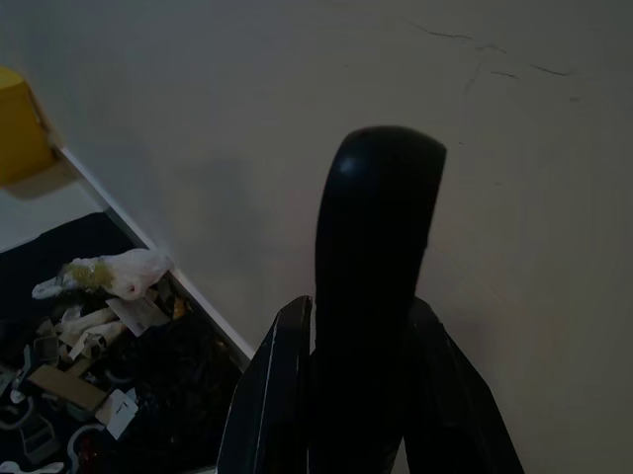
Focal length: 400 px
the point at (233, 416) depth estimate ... 0.066m
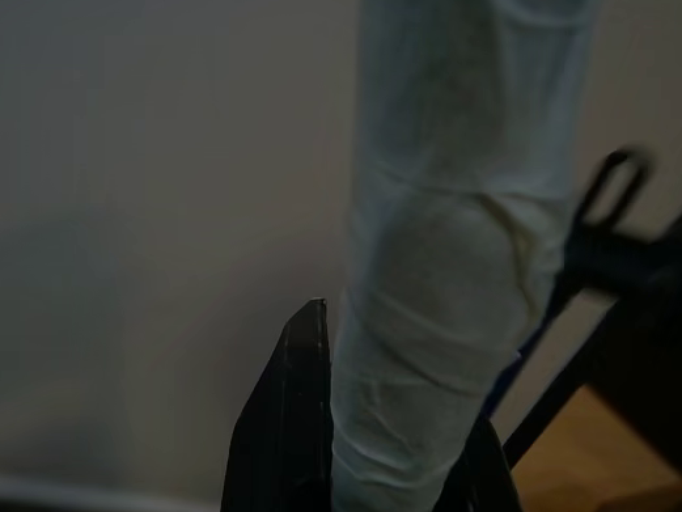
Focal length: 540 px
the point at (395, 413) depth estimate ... 0.057m
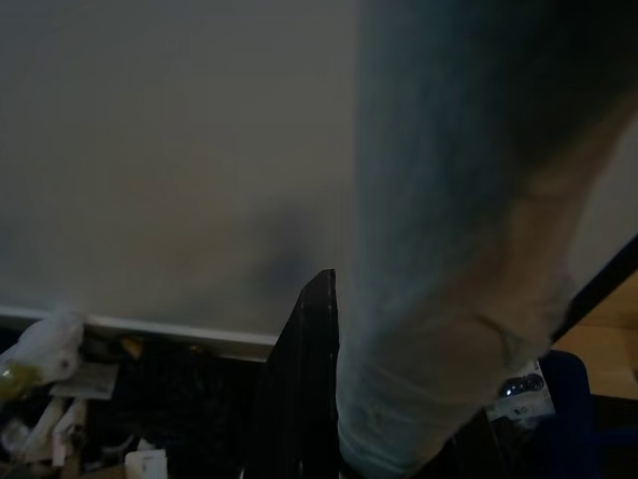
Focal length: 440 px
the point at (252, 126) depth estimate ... 0.385m
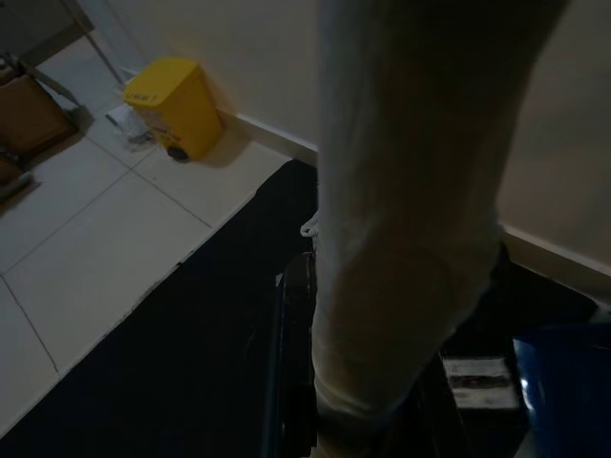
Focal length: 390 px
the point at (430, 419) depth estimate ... 0.066m
